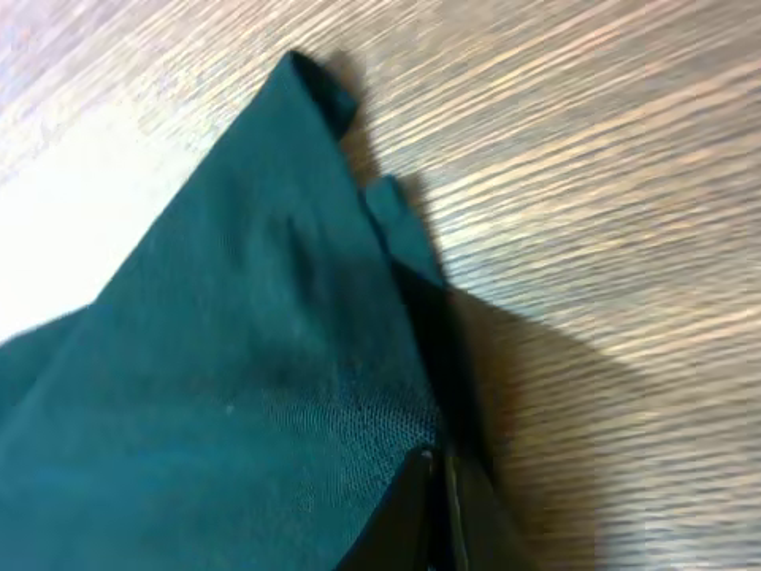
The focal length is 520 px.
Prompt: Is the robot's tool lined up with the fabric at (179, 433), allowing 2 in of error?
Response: no

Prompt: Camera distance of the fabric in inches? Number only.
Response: 7.1

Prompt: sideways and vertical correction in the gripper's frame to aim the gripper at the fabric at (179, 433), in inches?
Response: 3.6 to the left, 2.0 down

